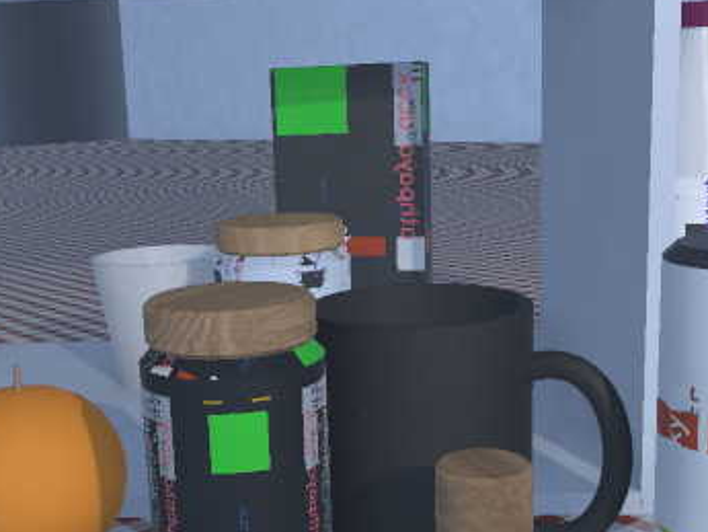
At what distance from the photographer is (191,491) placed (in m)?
0.32

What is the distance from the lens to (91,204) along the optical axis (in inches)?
76.32

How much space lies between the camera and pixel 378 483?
35.4 cm

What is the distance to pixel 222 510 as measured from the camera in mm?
317

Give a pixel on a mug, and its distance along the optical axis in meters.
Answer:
[434,413], 0.346 meters

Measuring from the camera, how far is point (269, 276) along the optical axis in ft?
1.73

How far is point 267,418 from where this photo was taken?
1.035 feet

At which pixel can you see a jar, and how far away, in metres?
[239, 471], 0.315 metres

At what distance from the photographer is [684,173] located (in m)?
0.55
